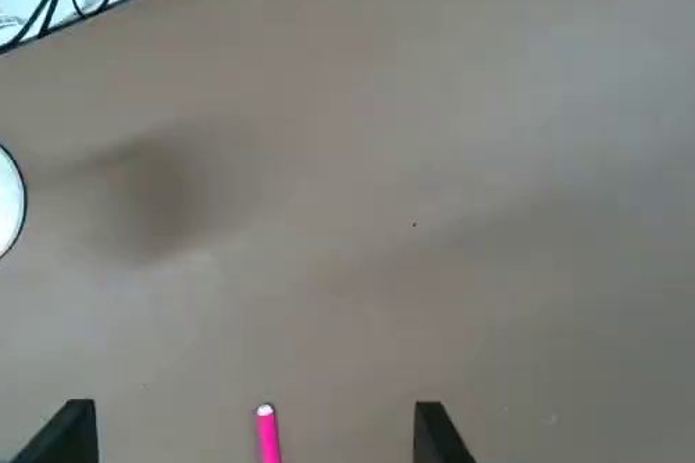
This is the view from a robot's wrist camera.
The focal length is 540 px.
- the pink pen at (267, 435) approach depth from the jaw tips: 0.329 m
